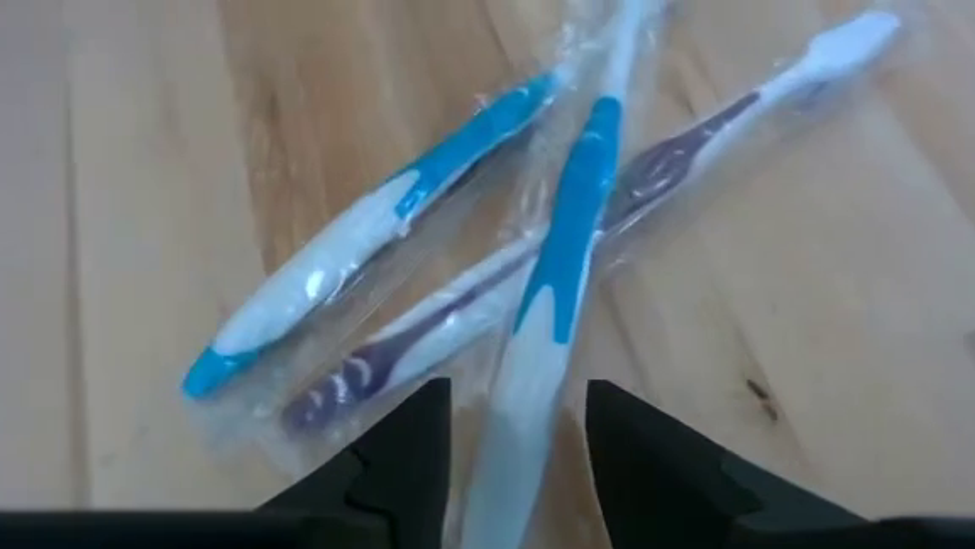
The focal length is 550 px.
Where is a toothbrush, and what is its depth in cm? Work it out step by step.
Position in the image: (371, 226)
Edges: (183, 384), (552, 73)
Size in the image = √((552 − 183)² + (384 − 73)²) = 483 px
True size ≈ 12.2 cm
Distance from the camera = focal length × true size ÷ size in the image = 550 × 12.2 ÷ 483 = 13.9 cm
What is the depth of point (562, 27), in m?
0.162
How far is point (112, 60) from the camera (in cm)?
15.8
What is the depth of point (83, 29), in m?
0.162
